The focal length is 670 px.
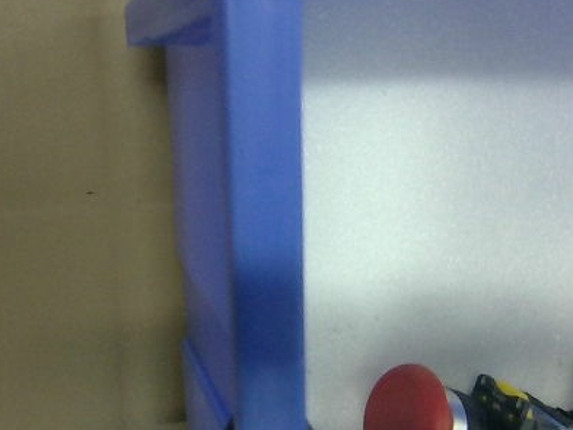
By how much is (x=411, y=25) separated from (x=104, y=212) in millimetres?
130

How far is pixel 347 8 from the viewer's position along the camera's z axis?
0.755 ft

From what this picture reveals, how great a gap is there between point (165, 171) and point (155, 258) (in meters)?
0.035

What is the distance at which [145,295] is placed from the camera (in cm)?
26.3

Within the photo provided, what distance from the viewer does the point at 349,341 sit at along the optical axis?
262 millimetres

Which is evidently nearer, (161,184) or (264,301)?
(264,301)

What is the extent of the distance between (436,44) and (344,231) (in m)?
0.073

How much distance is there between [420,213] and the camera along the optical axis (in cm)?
25.6

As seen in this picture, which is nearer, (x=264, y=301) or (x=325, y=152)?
(x=264, y=301)

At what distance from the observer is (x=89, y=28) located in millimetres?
234

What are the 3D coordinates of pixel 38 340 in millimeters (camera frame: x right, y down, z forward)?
(-98, 50, 259)

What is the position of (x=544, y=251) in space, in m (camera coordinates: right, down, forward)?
(0.101, 0.014, 0.277)

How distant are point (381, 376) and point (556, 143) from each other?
0.366 ft

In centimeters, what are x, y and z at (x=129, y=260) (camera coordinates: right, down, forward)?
(-6.1, 1.8, 25.8)

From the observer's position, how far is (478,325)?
0.275 m

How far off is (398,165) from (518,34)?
64 mm

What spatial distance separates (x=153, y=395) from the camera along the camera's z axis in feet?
0.894

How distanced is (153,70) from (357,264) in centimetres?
10.4

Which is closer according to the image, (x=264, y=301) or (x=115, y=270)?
(x=264, y=301)

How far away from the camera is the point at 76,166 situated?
0.804 feet

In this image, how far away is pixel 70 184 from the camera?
0.808ft
